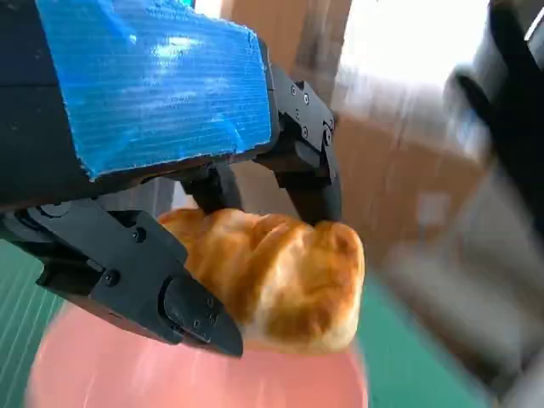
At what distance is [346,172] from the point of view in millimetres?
2291

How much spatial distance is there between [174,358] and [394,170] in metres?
1.845

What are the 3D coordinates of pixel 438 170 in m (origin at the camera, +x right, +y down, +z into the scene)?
(0.839, -0.179, 1.663)

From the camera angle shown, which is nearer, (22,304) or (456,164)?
(22,304)

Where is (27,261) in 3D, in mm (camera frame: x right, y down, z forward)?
(-272, 62, 368)

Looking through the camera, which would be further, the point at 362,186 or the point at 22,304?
the point at 362,186

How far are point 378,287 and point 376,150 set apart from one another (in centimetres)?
170.4

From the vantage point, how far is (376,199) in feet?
6.609

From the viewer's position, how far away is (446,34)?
195.2 centimetres

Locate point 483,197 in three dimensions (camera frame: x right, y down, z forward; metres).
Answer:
(0.820, -0.033, 1.277)

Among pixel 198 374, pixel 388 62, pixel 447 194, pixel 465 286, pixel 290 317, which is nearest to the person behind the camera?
pixel 290 317

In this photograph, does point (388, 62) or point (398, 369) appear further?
point (388, 62)

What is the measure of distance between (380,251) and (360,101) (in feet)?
3.594

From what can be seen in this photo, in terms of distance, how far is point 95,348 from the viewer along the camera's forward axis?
0.219 m

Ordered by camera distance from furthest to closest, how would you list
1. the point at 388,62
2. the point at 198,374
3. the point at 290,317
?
the point at 388,62
the point at 198,374
the point at 290,317

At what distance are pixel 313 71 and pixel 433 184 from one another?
6.109 feet

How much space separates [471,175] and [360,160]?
2.480 feet

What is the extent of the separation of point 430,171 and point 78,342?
1.787 metres

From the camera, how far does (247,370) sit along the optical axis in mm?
284

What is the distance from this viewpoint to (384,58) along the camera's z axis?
2387 mm

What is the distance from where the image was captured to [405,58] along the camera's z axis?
2.210 meters

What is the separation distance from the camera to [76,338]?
201 millimetres

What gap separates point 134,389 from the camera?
240 millimetres
